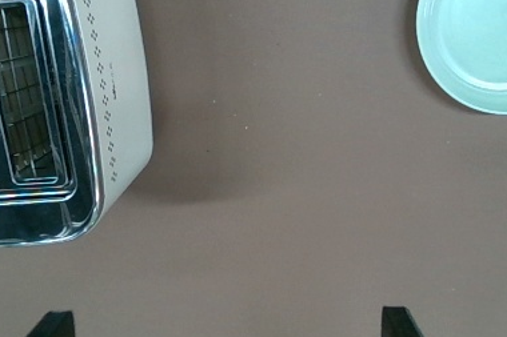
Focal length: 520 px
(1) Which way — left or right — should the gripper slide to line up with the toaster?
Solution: left
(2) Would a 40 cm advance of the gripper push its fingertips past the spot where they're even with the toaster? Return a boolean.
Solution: true
